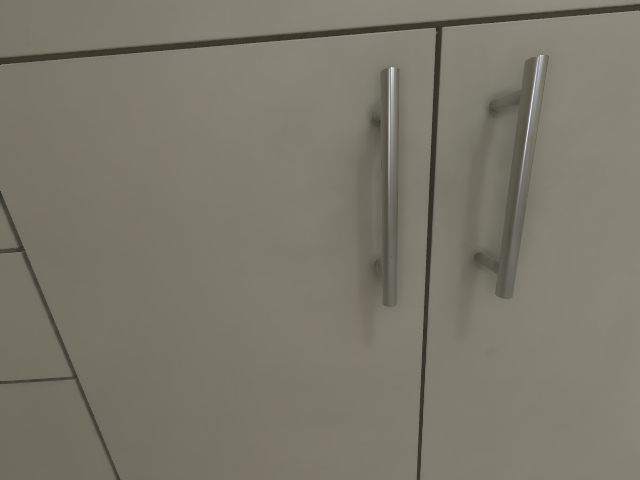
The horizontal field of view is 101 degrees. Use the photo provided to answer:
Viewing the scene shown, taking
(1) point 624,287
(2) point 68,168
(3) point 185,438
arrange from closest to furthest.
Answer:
(2) point 68,168 < (1) point 624,287 < (3) point 185,438

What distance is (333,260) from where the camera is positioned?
245 mm

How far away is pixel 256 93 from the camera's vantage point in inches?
8.08

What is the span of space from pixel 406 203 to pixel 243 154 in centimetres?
14.5

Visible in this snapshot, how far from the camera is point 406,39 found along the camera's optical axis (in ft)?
0.64

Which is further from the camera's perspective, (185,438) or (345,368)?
(185,438)

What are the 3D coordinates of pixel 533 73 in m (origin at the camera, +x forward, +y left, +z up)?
(0.165, -0.134, 0.105)

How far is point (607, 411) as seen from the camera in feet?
0.98

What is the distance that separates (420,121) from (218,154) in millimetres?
167

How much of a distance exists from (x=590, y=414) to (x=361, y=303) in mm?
305

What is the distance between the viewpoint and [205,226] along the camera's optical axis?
23.5 centimetres

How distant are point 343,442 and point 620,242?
35.1 cm

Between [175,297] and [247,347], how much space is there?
0.286ft

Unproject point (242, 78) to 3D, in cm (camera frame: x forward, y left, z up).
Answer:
(20.2, 6.0, 12.4)

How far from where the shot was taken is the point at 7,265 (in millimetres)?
245

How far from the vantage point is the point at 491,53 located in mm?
198

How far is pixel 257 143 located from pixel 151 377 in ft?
0.88

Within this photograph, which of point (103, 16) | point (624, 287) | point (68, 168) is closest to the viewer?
point (103, 16)

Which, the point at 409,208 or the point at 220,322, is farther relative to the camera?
the point at 220,322

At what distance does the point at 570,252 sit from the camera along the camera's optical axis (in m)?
0.24

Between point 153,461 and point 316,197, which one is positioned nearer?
point 316,197

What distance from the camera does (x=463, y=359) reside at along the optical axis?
0.28 m

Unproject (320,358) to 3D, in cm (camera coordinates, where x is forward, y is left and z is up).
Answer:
(27.6, -0.1, -12.5)
